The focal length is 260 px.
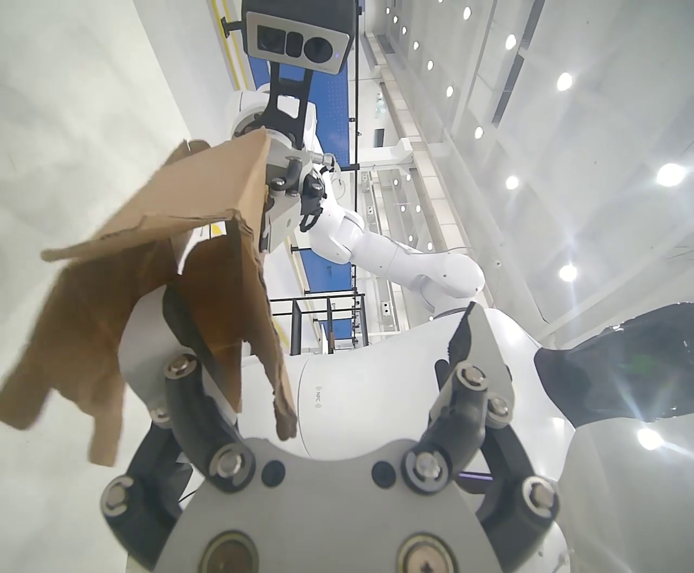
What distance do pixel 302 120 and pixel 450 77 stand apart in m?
6.698

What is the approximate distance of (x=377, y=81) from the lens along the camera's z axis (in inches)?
239.86

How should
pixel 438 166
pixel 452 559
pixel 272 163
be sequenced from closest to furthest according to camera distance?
pixel 452 559
pixel 272 163
pixel 438 166

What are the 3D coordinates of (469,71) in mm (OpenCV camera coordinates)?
(2493, -3974, 4426)

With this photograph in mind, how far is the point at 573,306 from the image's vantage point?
139.65 inches

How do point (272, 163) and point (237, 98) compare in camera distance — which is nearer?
point (272, 163)

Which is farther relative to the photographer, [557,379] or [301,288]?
[301,288]

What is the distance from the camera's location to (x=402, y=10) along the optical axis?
558.6 centimetres

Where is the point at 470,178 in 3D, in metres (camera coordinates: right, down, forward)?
(2.715, -2.206, 4.969)

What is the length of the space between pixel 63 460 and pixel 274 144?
1.183 feet

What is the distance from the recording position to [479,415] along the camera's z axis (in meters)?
0.069

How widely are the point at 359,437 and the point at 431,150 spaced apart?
6.808m

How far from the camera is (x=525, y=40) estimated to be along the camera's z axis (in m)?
3.451

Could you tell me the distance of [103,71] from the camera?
296 mm

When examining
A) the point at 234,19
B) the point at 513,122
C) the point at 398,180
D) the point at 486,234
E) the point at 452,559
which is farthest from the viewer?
the point at 398,180

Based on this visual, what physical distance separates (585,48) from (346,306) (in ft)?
14.458

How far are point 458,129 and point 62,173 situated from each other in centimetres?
638.7

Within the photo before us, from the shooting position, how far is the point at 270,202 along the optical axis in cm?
16.3

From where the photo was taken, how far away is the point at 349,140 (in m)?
2.977

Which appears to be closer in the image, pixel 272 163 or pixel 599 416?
pixel 272 163

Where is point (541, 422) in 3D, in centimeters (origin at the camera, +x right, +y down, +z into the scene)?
(30.4, 19.0, 35.6)

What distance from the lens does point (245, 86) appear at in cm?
251.1

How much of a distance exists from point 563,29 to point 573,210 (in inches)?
93.16
